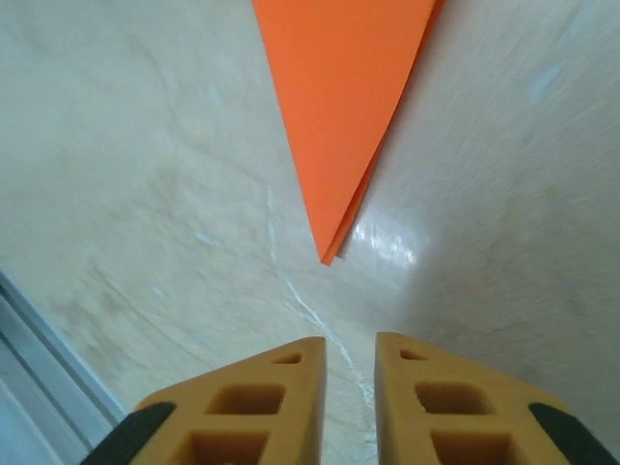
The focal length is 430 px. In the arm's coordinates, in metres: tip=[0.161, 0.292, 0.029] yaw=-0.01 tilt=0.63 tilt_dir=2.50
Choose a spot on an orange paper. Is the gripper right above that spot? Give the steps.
Orange paper: at (347, 6)
Spot straight below the gripper: (393, 322)
Gap right in the picture ≈ -0.012 m
Gap up in the picture ≈ 0.080 m
Picture right, in the arm's axes = (cos(yaw), sin(yaw)) = (cos(-0.01), sin(-0.01)) = (1.000, -0.010)
Picture up, in the arm's axes = (-sin(yaw), cos(yaw)) = (0.010, 1.000)
Move = gap right * picture right + gap up * picture up = -0.012 * (1.000, -0.010) + 0.080 * (0.010, 1.000) = (-0.011, 0.080) m
New position = tip + move = (0.161, 0.292) + (-0.011, 0.080) = (0.150, 0.372) m
Length of the move = sqrt((-0.011)^2 + 0.080^2) = 0.081 m
Lined up (within 0.02 m)? 0.081 >= 0.02, so no
